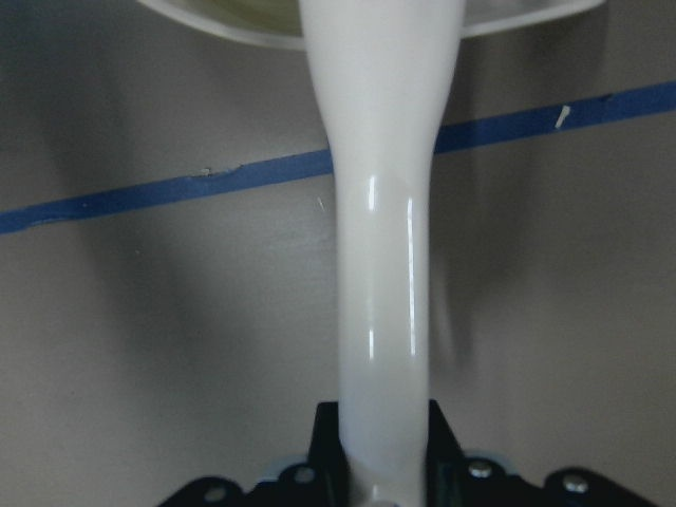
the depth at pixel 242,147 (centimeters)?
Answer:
19.4 cm
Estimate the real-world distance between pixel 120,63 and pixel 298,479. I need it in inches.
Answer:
6.5 in
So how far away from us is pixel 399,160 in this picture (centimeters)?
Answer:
11.7 cm
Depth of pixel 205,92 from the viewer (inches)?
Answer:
7.4 in
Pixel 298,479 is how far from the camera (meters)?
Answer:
0.110 m
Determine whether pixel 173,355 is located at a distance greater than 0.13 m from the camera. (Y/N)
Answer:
Y
